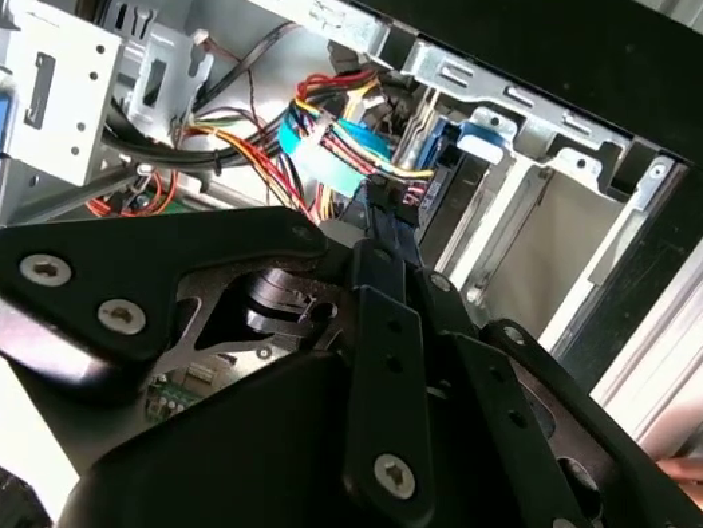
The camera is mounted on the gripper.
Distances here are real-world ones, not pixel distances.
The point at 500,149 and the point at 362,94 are 3.9 inches apart.
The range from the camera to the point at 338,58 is 10.7 inches.
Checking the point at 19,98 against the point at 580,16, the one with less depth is the point at 580,16.
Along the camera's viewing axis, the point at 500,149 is 7.6 inches out.
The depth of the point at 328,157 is 7.5 inches.
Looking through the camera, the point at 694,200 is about 7.2 inches away.
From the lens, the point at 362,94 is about 10.5 inches away.
